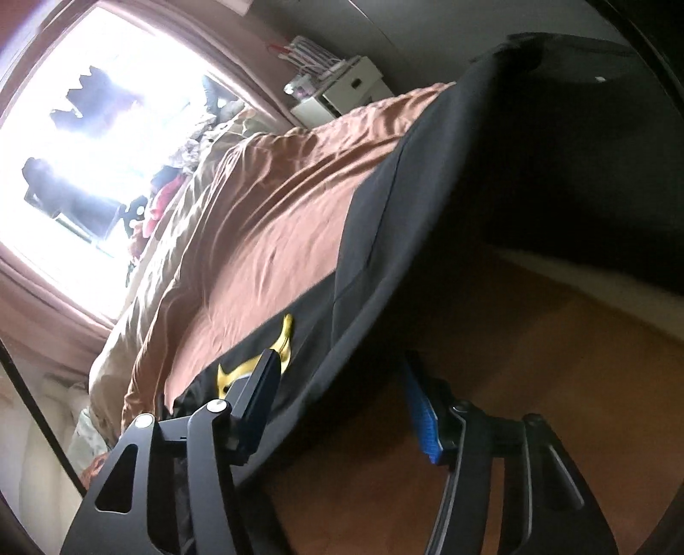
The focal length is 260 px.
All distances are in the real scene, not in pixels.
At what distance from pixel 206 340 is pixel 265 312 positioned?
22.9 cm

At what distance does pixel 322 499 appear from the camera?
149 millimetres

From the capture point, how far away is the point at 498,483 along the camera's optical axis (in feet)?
0.27

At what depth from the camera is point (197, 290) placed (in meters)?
0.60

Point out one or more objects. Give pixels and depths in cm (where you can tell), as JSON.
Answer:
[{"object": "garment", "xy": [384, 255]}, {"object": "white box", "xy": [342, 94], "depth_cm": 94.3}, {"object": "yellow emblem", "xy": [281, 341]}, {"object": "bright window", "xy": [107, 149]}]

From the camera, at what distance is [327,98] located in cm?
92.4

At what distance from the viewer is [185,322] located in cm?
60.2

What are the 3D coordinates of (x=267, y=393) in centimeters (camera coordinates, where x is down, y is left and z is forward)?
(3.9, 2.6, 9.2)

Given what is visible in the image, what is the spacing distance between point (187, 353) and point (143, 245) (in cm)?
138.6

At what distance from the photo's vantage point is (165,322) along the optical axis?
599 millimetres

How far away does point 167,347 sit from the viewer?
60.1 centimetres

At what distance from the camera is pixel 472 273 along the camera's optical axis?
6.00 inches

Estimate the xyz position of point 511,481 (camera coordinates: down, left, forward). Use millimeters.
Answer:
(53, -48, 48)

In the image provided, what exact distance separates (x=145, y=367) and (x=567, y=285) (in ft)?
2.92

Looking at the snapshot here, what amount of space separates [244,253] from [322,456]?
0.41 meters

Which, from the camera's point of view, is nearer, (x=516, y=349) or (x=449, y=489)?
(x=449, y=489)

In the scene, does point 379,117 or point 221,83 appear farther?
point 221,83

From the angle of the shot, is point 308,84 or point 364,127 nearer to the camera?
point 364,127
